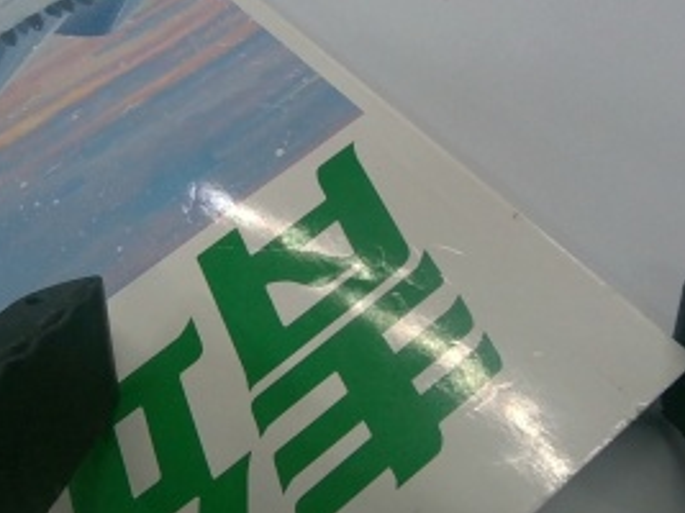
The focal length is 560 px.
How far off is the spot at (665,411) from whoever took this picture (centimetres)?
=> 9.1 cm
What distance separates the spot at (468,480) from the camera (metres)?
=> 0.078 m
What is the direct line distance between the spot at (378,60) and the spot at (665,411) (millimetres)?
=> 105 mm
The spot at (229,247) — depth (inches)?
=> 4.1 in
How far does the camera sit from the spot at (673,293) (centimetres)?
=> 10.6 cm
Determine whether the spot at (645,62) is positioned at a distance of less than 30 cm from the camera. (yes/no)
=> yes
